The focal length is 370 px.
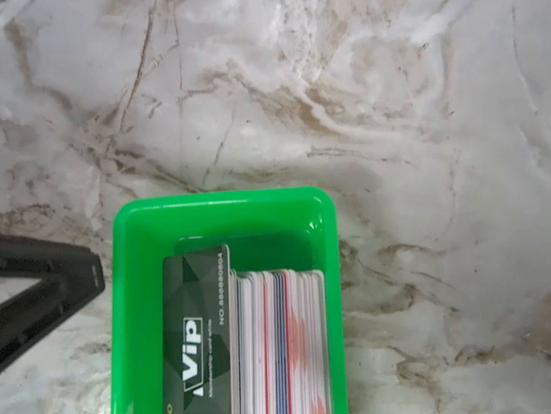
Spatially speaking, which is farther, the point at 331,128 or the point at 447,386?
the point at 331,128

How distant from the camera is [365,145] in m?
0.197

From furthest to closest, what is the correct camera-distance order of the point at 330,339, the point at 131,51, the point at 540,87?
the point at 131,51, the point at 540,87, the point at 330,339

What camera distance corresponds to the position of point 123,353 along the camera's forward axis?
0.473 ft

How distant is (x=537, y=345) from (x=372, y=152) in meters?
0.118

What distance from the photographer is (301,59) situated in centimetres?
21.1

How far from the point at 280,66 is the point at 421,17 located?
0.081 metres

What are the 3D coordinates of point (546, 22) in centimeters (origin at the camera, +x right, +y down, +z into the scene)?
(14.4, -9.1, 19.8)

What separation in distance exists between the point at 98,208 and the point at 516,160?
8.82 inches

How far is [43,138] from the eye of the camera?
0.727 ft

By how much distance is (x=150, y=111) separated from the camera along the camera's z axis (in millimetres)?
217

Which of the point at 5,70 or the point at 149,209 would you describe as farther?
the point at 5,70

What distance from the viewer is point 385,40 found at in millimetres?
207

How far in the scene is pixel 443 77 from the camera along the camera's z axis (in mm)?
199

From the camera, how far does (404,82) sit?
7.92 inches

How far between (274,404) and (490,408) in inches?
4.15

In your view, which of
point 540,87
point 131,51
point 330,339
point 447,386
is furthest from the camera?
point 131,51

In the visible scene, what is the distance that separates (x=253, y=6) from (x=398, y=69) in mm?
90

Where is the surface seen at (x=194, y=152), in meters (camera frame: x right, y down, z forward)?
(-0.045, -0.027, 0.208)

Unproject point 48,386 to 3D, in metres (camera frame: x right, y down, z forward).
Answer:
(-0.119, 0.089, 0.191)

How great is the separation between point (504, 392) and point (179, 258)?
163mm

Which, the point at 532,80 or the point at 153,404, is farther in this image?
the point at 532,80

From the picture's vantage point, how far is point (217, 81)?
215 mm
